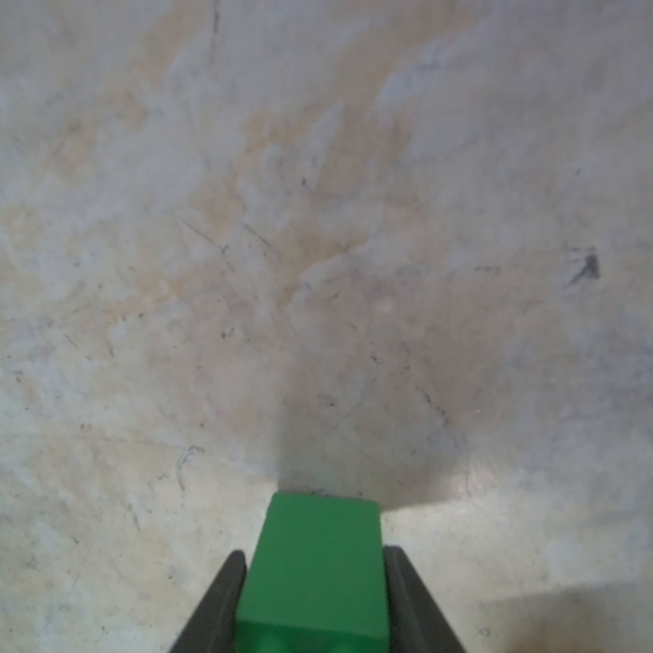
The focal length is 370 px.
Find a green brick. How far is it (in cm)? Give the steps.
Position in the image: (312, 602)
Edge pixels: (248, 572), (383, 572)
Apparent span = 383 - 248 = 135 px
Actual span ≈ 3.0 cm
Distance = focal length * actual span / apparent span = 370 * 3.0 / 135 = 8.2 cm
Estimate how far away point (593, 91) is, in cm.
7.3
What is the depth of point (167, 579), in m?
0.131
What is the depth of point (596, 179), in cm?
7.7
